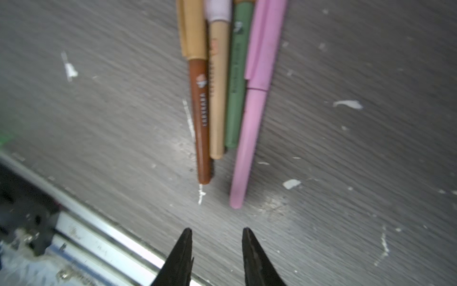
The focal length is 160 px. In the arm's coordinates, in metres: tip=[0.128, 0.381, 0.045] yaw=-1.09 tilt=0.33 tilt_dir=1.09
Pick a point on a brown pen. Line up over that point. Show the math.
Brown pen: at (202, 124)
Where the gripper would land: (229, 205)
Gap right in the picture ≈ -0.018 m
Gap up in the picture ≈ 0.059 m
Picture right, in the arm's axes = (cos(yaw), sin(yaw)) = (cos(-1.09), sin(-1.09)) = (0.462, -0.887)
Picture up, in the arm's axes = (-sin(yaw), cos(yaw)) = (0.887, 0.462)
Move = gap right × picture right + gap up × picture up = -0.018 × (0.462, -0.887) + 0.059 × (0.887, 0.462) = (0.044, 0.043) m
Goal = tip + move = (0.128, 0.381) + (0.044, 0.043) = (0.172, 0.424) m
Distance to move = √(0.044² + 0.043²) = 0.062 m
Lined up to begin with (within 0.02 m)? 0.062 ≥ 0.02, so no
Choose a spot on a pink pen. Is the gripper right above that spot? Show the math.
Pink pen: at (249, 124)
Where the gripper would land: (229, 205)
Gap right in the picture ≈ 0.013 m
Gap up in the picture ≈ 0.060 m
Picture right, in the arm's axes = (cos(yaw), sin(yaw)) = (cos(-1.09), sin(-1.09)) = (0.462, -0.887)
Picture up, in the arm's axes = (-sin(yaw), cos(yaw)) = (0.887, 0.462)
Move = gap right × picture right + gap up × picture up = 0.013 × (0.462, -0.887) + 0.060 × (0.887, 0.462) = (0.059, 0.016) m
Goal = tip + move = (0.128, 0.381) + (0.059, 0.016) = (0.187, 0.397) m
Distance to move = √(0.059² + 0.016²) = 0.061 m
Lined up (within 0.02 m)? 0.061 ≥ 0.02, so no
